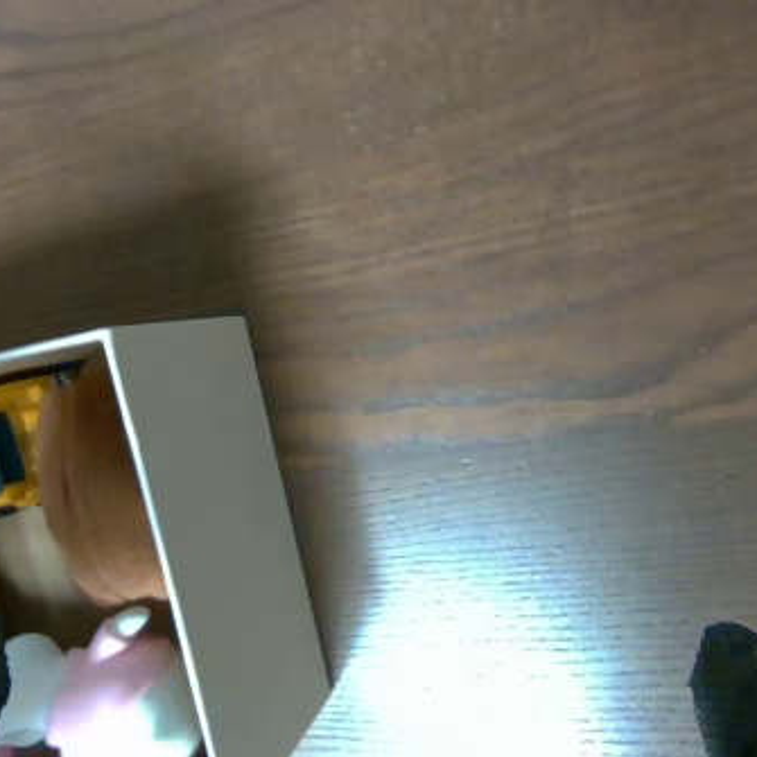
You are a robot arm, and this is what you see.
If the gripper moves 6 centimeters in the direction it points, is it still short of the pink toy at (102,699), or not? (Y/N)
Y.

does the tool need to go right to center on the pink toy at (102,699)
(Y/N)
N.

